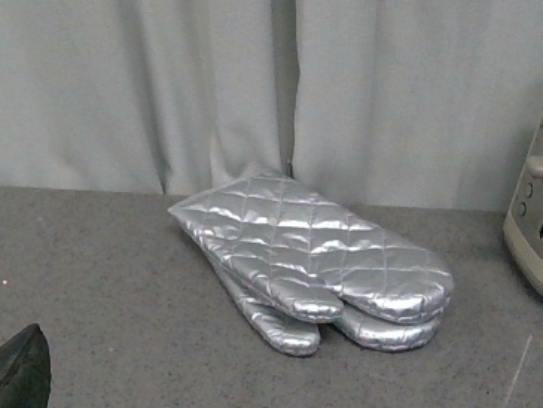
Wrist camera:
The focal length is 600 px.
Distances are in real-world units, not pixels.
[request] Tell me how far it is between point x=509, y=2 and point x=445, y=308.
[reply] About 29.6 cm.
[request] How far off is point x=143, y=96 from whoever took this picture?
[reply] About 65.7 cm.
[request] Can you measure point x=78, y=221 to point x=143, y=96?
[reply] About 15.6 cm.
